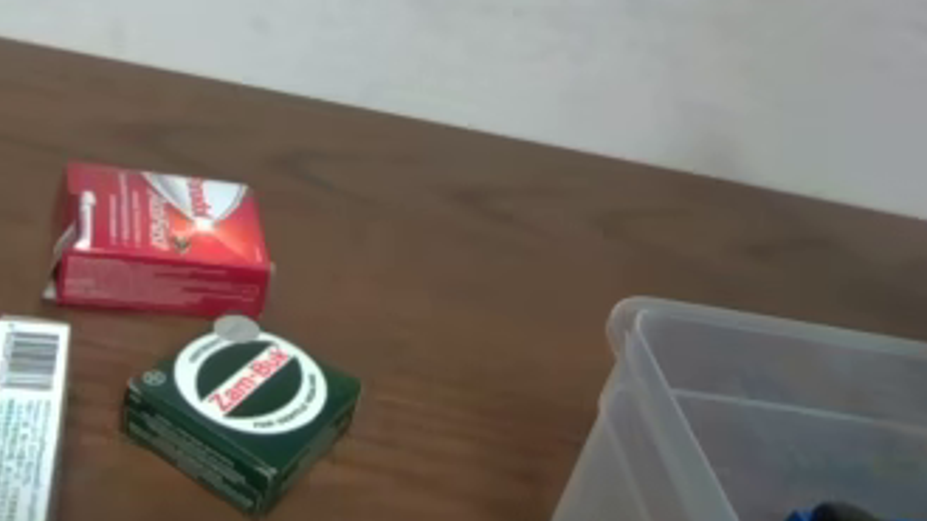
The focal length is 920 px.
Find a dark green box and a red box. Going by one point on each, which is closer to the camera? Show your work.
Dark green box: at (240, 409), depth ≈ 31.9 cm
Red box: at (159, 235), depth ≈ 38.5 cm
Comparison: 31.9 < 38.5
Closer to the camera: dark green box
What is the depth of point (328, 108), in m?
0.612
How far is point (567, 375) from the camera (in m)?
0.427
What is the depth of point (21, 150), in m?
0.477
